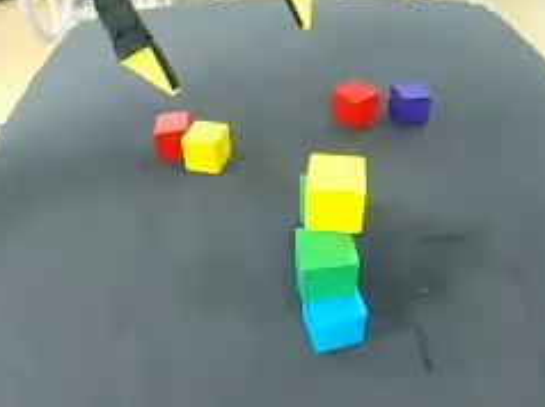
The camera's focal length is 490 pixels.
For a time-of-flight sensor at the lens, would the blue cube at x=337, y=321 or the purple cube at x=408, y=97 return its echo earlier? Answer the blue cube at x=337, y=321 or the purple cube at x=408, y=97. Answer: the blue cube
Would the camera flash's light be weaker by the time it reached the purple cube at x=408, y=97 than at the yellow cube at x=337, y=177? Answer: yes
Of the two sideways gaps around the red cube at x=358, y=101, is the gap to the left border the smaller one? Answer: no
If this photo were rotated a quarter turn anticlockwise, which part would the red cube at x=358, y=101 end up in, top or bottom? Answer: top
